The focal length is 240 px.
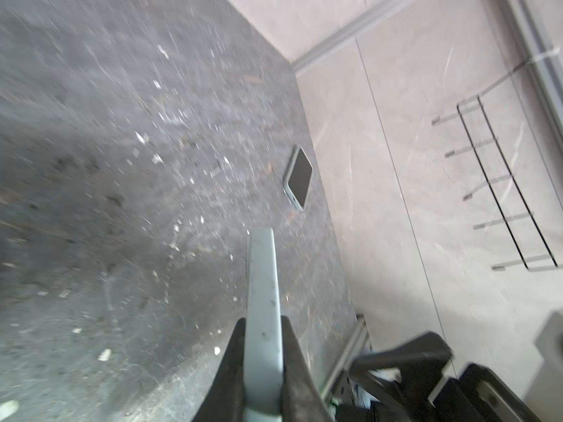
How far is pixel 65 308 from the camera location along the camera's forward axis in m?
0.156

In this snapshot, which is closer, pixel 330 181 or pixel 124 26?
pixel 124 26

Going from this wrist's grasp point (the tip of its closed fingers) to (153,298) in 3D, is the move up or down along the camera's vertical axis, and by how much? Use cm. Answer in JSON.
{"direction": "down", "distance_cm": 2.7}

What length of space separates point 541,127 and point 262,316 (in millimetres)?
703

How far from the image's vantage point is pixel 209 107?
0.335 m

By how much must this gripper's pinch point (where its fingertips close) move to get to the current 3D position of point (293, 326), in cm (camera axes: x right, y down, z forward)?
(2.6, 12.7, 29.5)

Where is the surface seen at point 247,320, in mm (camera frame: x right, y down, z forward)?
(-11, 32, 75)

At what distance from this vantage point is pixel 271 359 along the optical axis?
67mm

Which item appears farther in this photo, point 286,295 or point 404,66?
point 404,66

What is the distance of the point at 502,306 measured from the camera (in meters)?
0.556

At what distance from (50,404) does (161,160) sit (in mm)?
195

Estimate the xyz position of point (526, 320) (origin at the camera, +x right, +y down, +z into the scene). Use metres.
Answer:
(0.503, 0.210, 0.540)

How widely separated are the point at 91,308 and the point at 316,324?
0.378 metres

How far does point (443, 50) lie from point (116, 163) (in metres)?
0.727

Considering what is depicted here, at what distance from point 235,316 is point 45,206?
213mm

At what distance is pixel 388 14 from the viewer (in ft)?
2.054

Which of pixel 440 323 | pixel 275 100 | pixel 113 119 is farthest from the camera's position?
pixel 440 323

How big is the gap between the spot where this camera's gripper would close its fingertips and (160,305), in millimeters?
161

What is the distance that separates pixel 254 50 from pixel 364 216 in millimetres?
486

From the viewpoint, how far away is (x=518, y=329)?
547mm

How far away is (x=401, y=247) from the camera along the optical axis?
2.120 feet

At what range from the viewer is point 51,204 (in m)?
0.160

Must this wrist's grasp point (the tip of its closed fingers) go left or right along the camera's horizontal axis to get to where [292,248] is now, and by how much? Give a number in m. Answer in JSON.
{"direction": "right", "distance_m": 0.027}

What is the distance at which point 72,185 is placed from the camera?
17.3 cm

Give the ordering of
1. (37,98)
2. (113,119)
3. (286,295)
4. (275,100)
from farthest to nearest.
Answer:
(275,100) → (286,295) → (113,119) → (37,98)

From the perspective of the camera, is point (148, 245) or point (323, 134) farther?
point (323, 134)

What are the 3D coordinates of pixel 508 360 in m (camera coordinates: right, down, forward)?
(0.481, 0.298, 0.558)
